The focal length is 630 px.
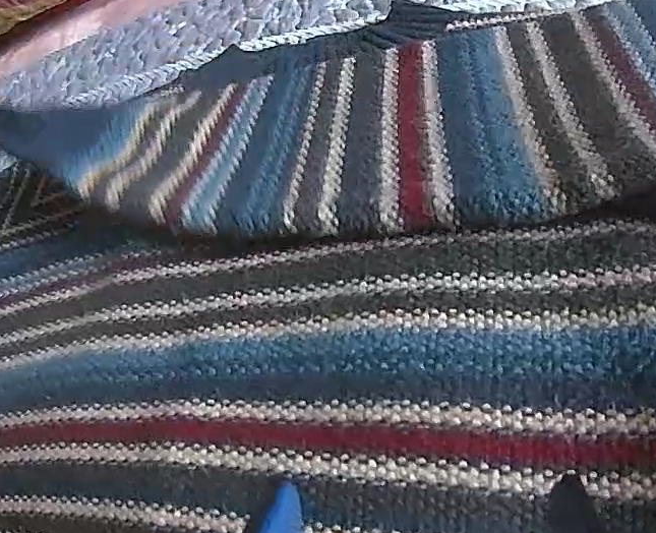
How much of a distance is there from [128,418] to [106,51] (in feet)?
1.610

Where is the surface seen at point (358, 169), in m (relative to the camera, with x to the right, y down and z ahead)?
(0.014, -0.048, 0.307)

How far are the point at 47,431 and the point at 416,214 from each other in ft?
0.694

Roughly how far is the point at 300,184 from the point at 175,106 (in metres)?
0.157

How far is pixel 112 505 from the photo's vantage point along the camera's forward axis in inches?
9.82

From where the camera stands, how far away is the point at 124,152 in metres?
0.387

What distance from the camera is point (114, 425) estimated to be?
0.901 ft

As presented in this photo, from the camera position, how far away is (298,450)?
23.1 centimetres

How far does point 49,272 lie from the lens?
37.1 cm

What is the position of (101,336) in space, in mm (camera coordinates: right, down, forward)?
(-120, 34, 315)

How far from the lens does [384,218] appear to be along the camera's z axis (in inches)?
11.01

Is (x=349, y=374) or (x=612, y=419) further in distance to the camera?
(x=349, y=374)

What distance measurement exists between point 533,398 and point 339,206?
0.134m

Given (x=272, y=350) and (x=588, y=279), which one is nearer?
(x=588, y=279)

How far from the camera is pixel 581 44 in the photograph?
30.8cm

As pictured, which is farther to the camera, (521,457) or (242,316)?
(242,316)

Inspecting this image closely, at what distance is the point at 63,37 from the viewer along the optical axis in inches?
28.99

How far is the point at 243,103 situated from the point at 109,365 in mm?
187

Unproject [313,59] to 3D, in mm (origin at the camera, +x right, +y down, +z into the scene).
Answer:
(-13, -139, 406)

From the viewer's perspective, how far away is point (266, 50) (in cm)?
45.7

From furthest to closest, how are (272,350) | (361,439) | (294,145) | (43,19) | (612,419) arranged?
(43,19)
(294,145)
(272,350)
(361,439)
(612,419)

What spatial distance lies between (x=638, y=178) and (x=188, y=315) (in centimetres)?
21.1

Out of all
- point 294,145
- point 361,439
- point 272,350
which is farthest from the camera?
point 294,145
